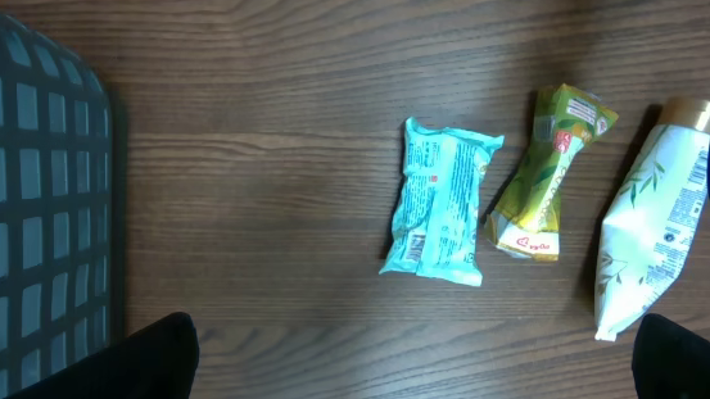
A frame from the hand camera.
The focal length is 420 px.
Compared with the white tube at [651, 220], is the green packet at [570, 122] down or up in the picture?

up

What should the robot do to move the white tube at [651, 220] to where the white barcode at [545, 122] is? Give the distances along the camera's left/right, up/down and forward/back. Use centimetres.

9.5 centimeters left, 7.4 centimeters up, 2.5 centimeters back

